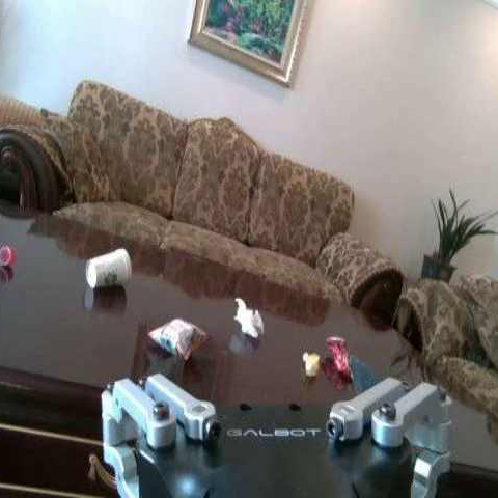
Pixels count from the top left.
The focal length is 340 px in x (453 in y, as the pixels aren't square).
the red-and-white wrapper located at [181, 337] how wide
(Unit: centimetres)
8.4 centimetres
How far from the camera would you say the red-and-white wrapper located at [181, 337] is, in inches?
27.8 inches
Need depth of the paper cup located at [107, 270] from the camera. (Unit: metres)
0.875 metres
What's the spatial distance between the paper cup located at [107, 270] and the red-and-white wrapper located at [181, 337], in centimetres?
29.7 centimetres
